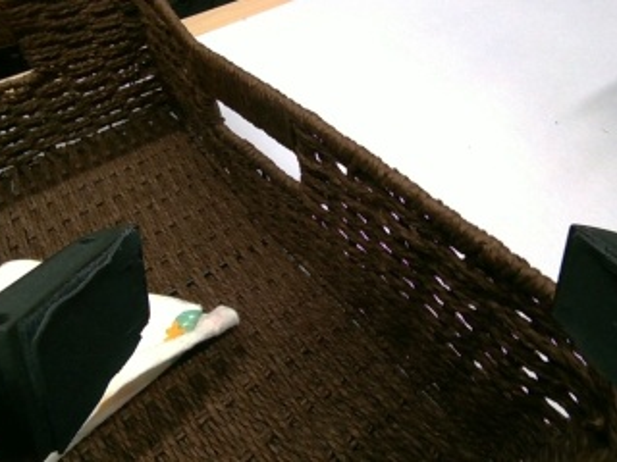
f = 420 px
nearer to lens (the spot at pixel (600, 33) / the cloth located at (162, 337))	cloth located at (162, 337)
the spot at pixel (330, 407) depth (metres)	0.21
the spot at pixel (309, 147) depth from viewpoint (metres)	0.18
